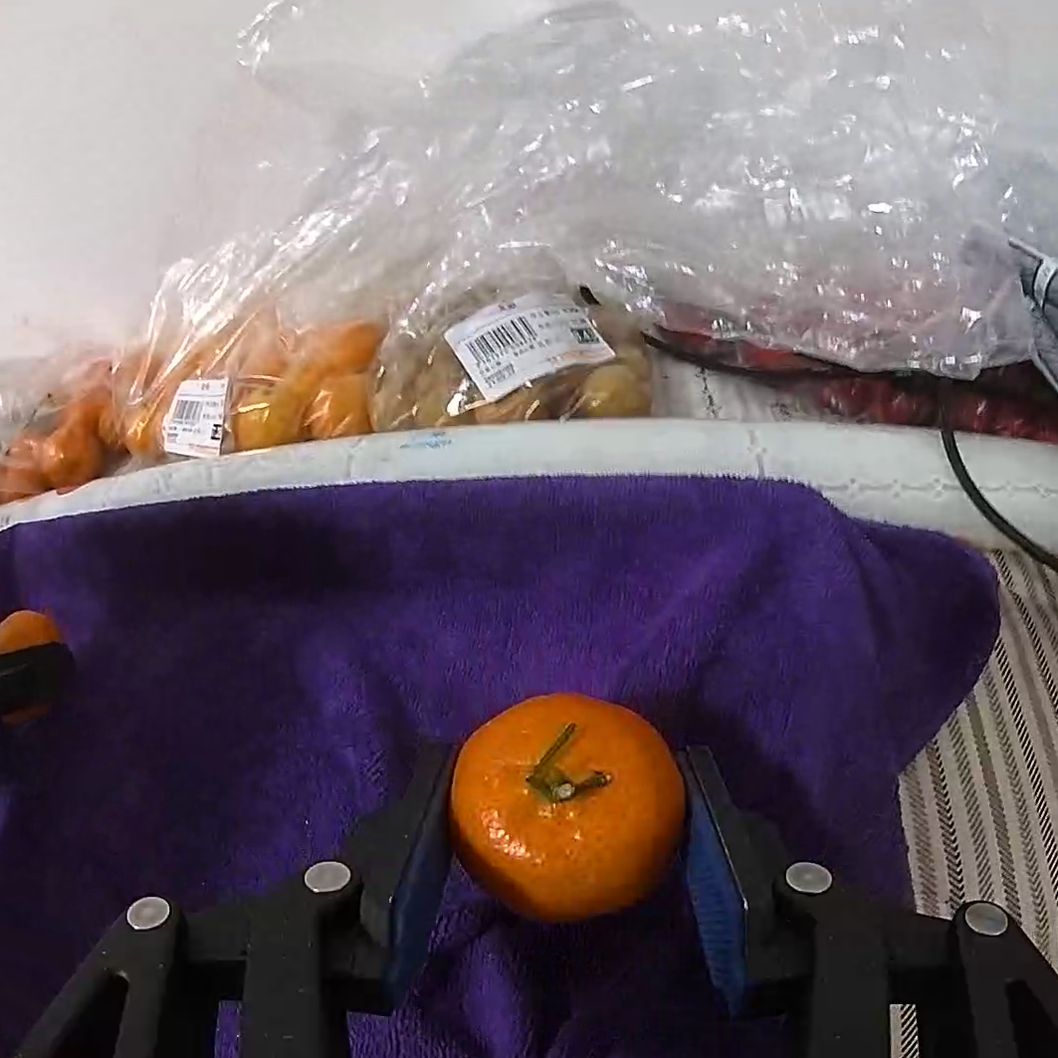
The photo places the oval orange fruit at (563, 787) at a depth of 4 in.
